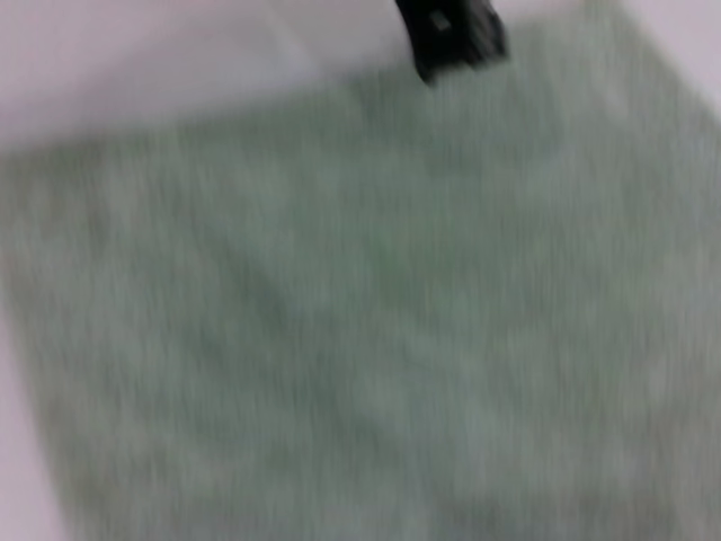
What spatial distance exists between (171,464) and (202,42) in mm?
208

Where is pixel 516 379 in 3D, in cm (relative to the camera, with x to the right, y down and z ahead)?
(6.3, 4.6, 29.2)

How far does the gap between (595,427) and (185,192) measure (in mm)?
203

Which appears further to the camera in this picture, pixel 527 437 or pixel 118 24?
pixel 118 24

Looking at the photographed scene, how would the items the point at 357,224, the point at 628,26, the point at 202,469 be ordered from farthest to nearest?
the point at 628,26 → the point at 357,224 → the point at 202,469

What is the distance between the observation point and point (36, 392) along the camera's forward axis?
0.846ft

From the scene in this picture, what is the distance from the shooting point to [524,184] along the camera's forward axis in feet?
1.109

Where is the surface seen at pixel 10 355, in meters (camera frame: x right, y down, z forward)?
(-0.136, 0.032, 0.262)

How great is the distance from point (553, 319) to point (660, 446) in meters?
0.068

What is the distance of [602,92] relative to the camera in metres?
0.376

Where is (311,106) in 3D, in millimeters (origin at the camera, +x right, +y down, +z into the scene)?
(-28, -82, 337)

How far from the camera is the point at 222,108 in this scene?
326mm

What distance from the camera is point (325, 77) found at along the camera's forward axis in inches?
13.74

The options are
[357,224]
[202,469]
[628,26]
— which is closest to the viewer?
[202,469]

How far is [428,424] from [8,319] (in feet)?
0.557

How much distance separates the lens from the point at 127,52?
33.3 centimetres

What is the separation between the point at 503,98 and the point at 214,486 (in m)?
0.238

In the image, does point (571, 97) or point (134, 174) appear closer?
point (134, 174)

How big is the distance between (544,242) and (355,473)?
14.2 centimetres

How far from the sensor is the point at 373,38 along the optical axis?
36.7 centimetres

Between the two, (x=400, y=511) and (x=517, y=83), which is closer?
(x=400, y=511)

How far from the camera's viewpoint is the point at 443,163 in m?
0.334

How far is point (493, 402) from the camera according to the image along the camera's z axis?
0.285 meters
